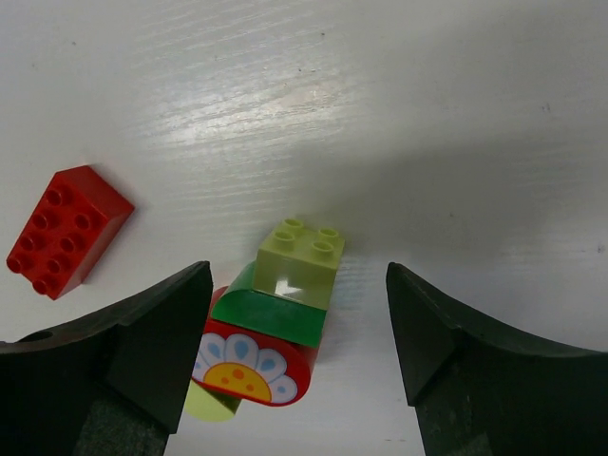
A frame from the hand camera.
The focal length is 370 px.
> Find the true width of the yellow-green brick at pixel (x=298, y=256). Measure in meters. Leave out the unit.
0.031
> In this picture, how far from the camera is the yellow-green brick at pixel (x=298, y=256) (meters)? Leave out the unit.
0.142
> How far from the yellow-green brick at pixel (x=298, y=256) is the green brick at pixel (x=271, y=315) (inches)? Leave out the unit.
1.1
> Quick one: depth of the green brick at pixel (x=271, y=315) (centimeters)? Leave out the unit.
15.1
